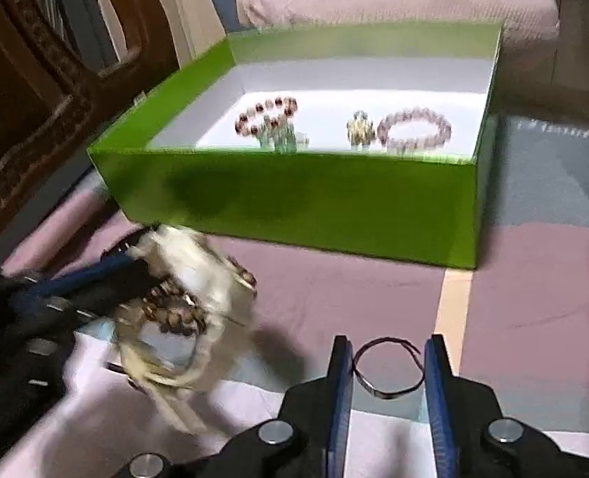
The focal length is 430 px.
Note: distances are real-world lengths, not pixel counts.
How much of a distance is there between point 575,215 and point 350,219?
135 millimetres

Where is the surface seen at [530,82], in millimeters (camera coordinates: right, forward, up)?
(605, 969, 425)

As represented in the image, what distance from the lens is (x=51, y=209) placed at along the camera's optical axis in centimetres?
32.9

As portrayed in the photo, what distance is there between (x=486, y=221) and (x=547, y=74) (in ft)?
3.168

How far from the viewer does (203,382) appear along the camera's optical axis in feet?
0.495

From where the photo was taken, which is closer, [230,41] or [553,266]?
[553,266]

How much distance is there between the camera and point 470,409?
79 millimetres

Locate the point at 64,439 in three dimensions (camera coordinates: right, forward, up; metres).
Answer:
(-0.144, 0.212, -0.115)

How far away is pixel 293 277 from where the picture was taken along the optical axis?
0.832ft

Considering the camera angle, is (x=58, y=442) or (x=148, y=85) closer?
(x=58, y=442)

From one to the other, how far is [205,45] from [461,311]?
1.371 metres

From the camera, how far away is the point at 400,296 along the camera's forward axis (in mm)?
223

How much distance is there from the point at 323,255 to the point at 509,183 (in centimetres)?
12.8

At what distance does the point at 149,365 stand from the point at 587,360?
0.625ft

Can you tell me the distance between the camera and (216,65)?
0.410 m

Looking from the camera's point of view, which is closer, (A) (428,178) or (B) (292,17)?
(A) (428,178)

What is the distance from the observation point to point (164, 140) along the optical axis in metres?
0.368

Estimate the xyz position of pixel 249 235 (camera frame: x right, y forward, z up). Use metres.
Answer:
(-0.029, 0.280, 0.003)

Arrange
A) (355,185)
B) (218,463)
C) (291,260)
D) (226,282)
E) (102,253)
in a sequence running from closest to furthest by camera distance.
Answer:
(218,463)
(226,282)
(355,185)
(291,260)
(102,253)

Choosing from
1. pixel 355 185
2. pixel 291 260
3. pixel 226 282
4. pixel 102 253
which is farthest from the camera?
pixel 102 253

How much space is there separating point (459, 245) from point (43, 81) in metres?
0.345

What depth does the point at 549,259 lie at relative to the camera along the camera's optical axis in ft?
0.672

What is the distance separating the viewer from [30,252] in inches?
11.67
